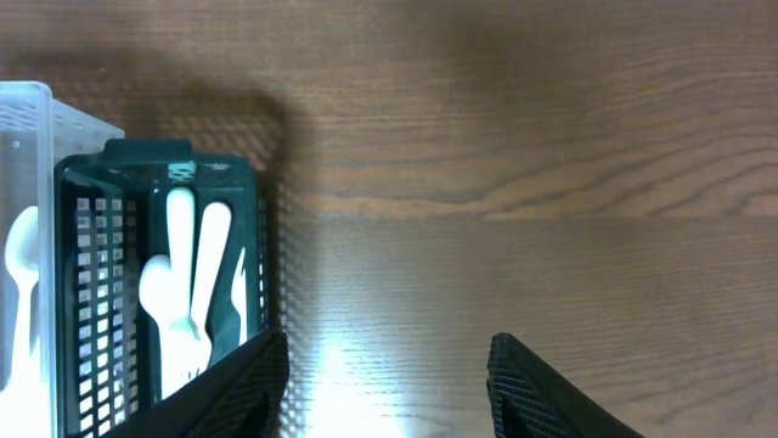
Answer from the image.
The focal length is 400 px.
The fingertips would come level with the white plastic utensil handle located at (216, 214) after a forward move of two hundred seventeen millimetres.
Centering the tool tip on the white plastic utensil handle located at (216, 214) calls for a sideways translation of one hundred thirty-seven millimetres left.
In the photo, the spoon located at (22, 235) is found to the left of the gripper.
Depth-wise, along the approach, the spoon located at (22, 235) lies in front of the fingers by two hundred eleven millimetres.
